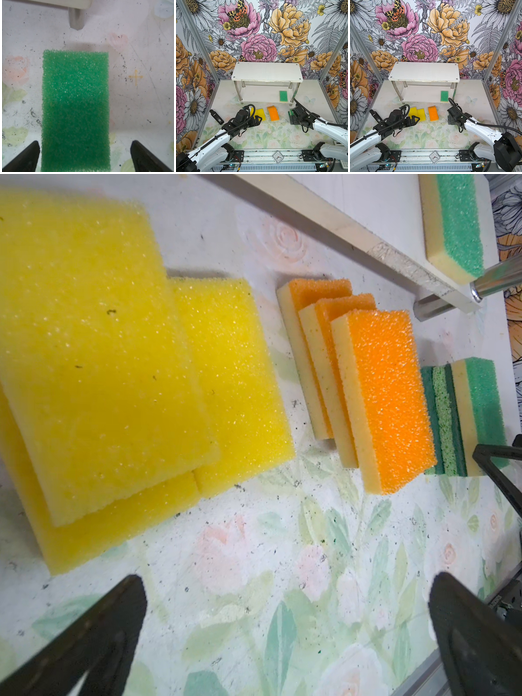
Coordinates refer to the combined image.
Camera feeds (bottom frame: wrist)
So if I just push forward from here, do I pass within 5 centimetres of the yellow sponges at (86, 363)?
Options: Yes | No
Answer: No
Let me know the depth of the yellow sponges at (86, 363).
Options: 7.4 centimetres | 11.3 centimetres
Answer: 11.3 centimetres
